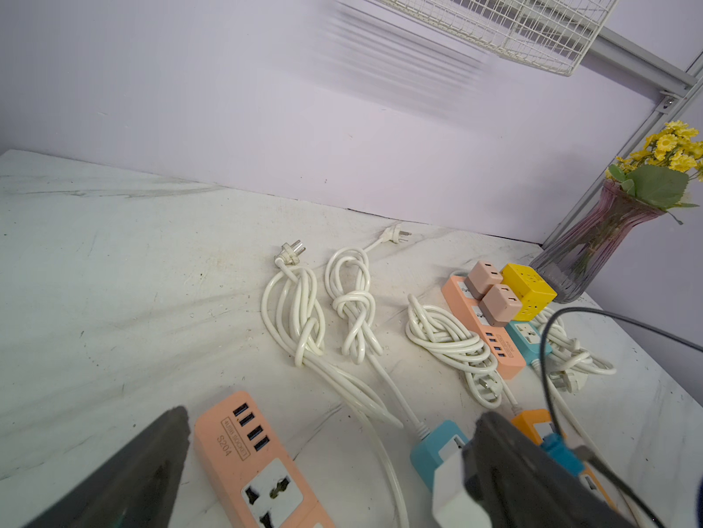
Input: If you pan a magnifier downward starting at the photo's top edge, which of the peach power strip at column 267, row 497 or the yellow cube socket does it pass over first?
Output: the yellow cube socket
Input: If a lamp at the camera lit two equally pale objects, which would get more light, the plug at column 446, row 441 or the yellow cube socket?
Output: the plug
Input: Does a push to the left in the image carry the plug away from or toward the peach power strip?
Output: toward
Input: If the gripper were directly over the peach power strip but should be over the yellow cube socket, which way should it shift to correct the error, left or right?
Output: right
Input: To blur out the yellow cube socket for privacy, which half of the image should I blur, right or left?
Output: right
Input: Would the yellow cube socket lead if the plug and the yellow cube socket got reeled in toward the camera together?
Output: no
